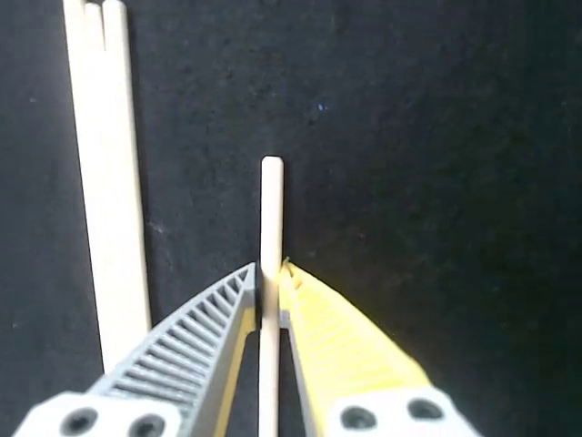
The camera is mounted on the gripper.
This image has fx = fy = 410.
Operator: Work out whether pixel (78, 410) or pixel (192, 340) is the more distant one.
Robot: Checking pixel (78, 410) against pixel (192, 340), the farther from the camera turns out to be pixel (192, 340).
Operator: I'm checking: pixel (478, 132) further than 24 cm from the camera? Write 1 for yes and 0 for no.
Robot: 0
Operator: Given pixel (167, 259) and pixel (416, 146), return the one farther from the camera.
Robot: Depth comparison of pixel (167, 259) and pixel (416, 146): the farther is pixel (167, 259).
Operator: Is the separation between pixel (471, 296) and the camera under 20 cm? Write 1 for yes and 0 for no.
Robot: 1
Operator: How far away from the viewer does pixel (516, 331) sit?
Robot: Pixel (516, 331) appears at a camera distance of 14.4 cm.
